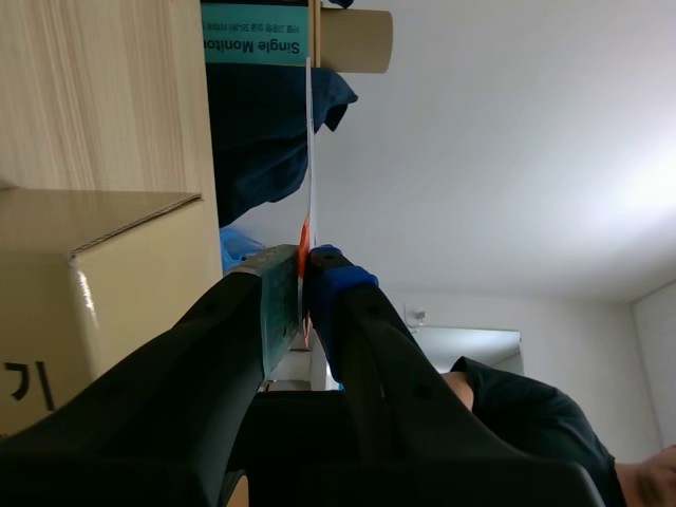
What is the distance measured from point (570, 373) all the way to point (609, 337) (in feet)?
0.96

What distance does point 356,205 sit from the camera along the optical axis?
1.67 metres

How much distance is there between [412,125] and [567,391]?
1735 millimetres

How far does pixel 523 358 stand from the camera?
2.23 metres

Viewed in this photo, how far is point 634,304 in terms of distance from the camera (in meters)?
2.19

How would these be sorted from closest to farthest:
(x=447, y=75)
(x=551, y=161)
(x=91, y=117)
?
(x=91, y=117), (x=447, y=75), (x=551, y=161)

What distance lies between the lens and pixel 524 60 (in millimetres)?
987

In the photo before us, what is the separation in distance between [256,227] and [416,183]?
78.2 centimetres

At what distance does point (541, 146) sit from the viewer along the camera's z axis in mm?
1242

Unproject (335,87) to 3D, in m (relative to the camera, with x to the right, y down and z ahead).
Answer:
(-0.012, -0.219, 0.551)

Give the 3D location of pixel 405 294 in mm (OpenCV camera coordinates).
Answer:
(356, 255, 2437)

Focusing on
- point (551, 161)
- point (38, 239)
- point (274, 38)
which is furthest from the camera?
point (551, 161)

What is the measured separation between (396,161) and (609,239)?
97.1cm

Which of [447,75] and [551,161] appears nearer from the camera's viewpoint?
[447,75]

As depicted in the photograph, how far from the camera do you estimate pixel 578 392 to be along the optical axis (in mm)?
2134

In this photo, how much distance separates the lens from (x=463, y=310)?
2.36 metres

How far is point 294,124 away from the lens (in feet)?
1.71

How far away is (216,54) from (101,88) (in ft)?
0.82

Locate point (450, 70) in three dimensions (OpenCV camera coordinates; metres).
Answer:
(0.268, -0.458, 1.039)

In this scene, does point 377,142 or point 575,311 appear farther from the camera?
point 575,311

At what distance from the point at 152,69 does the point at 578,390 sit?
2.43m

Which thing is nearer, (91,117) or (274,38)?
(91,117)

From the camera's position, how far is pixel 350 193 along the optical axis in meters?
1.60
